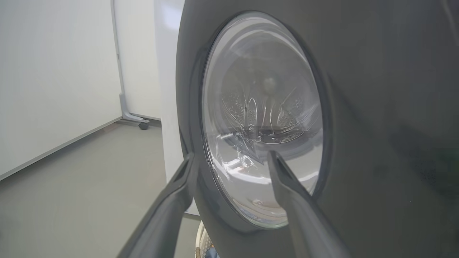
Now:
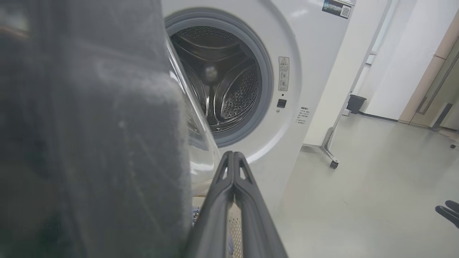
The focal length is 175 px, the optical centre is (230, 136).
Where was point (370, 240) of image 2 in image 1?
out of view
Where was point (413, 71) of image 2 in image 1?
out of view
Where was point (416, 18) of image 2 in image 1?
out of view
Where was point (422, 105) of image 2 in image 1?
out of view
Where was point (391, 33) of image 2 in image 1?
out of view
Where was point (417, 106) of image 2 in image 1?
out of view
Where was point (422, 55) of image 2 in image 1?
out of view
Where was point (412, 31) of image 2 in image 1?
out of view
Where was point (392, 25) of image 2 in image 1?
out of view
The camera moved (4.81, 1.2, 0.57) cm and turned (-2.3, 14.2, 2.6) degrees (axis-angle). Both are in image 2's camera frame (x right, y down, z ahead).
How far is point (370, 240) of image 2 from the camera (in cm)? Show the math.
In image 1: out of view, so can't triangulate
Depth by eye ~ 72.1 cm
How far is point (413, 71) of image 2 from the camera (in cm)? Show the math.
In image 1: out of view, so can't triangulate
Depth by eye ~ 233.2 cm
